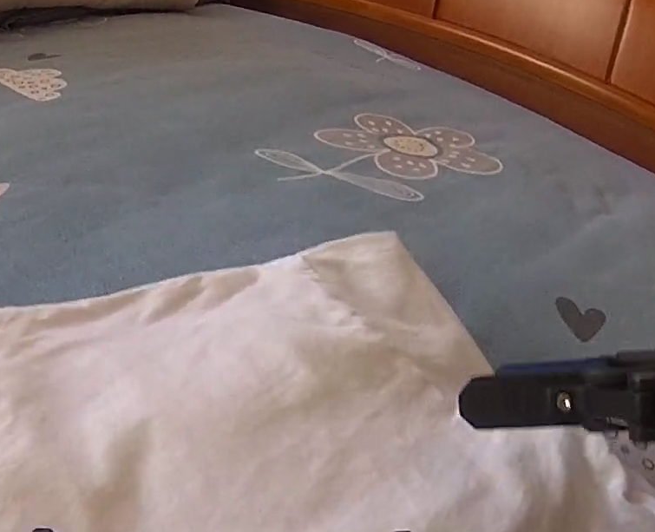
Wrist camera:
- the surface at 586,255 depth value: 44.8 cm
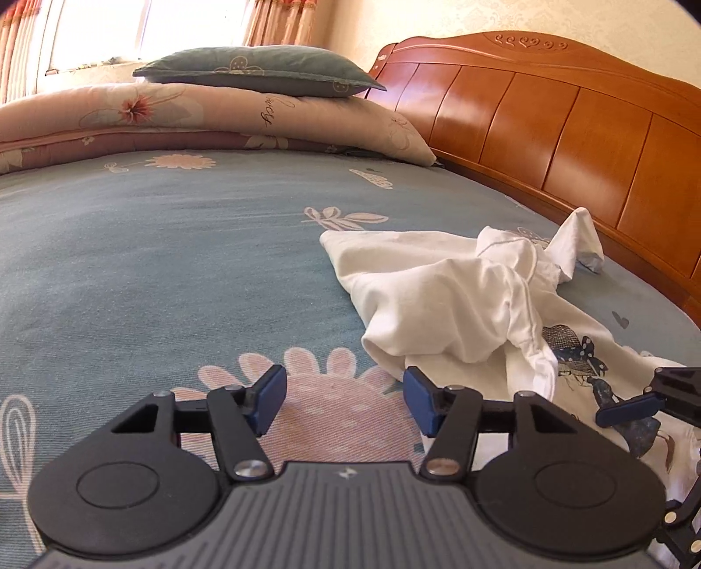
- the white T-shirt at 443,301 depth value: 17.9 cm
